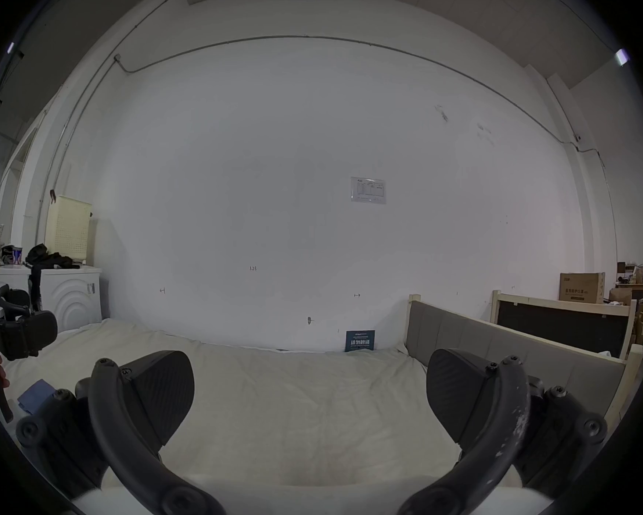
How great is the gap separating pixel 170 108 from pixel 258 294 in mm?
1692

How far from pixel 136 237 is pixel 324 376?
1.508 meters

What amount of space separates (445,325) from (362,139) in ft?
3.938

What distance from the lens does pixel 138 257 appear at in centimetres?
109.1

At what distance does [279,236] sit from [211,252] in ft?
1.398

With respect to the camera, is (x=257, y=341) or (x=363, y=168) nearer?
(x=257, y=341)

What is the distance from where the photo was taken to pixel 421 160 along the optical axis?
49.84 inches

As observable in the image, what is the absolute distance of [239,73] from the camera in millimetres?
1166

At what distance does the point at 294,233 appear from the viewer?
3.878ft

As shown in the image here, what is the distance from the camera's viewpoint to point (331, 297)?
46.70 inches

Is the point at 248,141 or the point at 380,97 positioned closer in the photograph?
the point at 248,141

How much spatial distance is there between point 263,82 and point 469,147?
175.3 centimetres

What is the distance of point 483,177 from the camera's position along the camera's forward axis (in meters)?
1.313

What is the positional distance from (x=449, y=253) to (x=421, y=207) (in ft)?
1.225

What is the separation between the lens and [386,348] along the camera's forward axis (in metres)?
1.161

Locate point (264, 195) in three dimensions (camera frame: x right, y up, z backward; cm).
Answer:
(-33.7, 36.8, -117.4)

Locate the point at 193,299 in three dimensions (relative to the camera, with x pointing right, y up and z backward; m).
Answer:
(-0.790, -0.270, -1.118)

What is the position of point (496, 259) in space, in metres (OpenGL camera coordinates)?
(1.411, -0.030, -1.292)

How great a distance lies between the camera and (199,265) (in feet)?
3.706

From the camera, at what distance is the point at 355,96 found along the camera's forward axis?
123.8 cm

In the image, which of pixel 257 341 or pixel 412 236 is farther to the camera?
pixel 412 236
